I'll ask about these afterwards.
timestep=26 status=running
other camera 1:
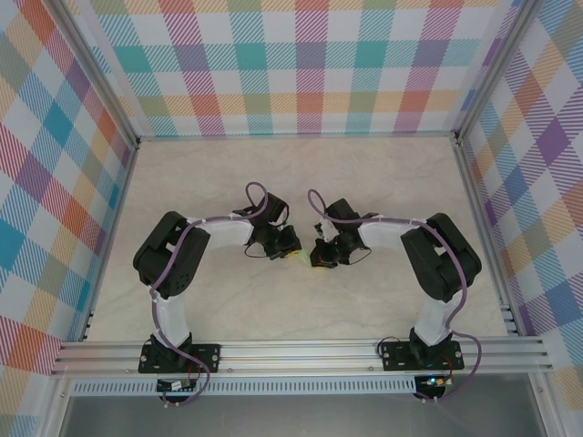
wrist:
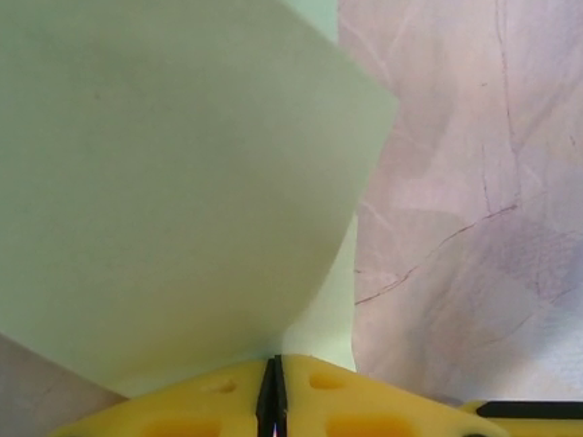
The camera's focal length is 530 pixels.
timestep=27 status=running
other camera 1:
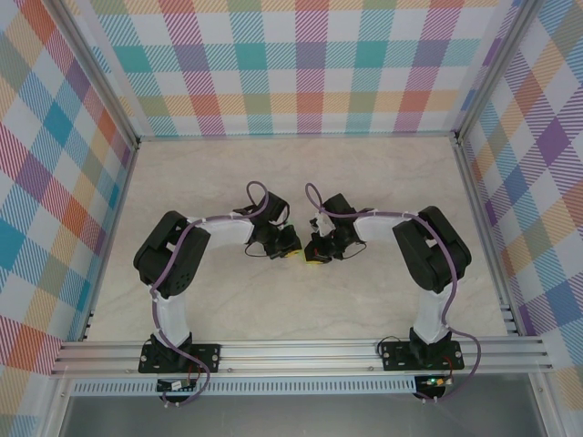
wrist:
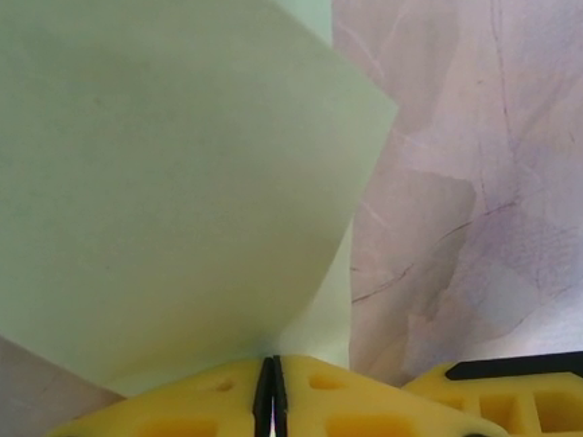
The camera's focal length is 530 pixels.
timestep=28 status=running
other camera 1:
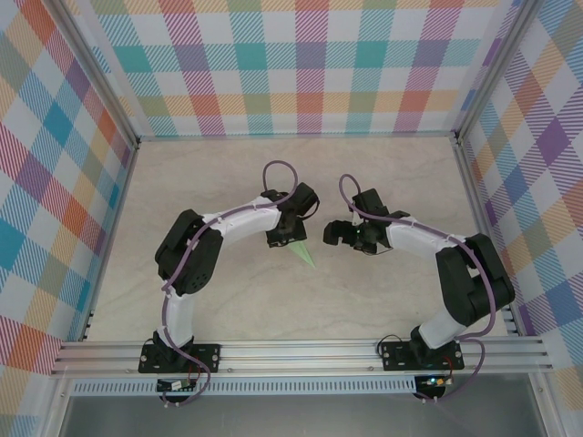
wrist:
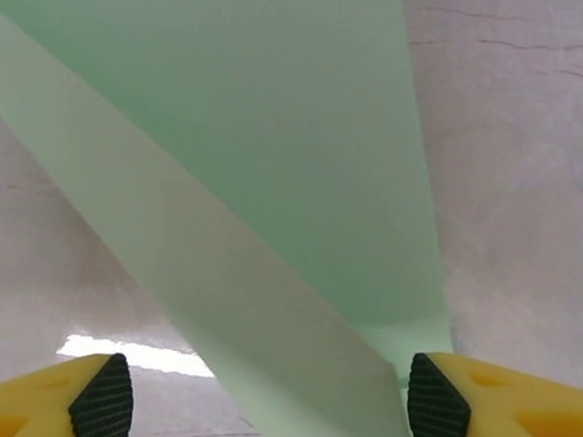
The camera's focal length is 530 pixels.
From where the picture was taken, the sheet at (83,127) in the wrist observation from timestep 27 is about 6 centimeters away.
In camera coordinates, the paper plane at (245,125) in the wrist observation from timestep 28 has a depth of 10 centimeters.
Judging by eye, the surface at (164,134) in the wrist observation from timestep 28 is 10 centimeters from the camera.
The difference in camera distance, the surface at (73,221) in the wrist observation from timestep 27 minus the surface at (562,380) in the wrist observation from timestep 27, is -6 centimeters.
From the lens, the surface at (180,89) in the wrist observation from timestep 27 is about 6 centimeters away.
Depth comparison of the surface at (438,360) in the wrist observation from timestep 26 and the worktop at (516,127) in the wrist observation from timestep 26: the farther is the surface at (438,360) in the wrist observation from timestep 26.
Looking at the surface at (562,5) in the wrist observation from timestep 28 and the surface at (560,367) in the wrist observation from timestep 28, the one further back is the surface at (560,367) in the wrist observation from timestep 28.
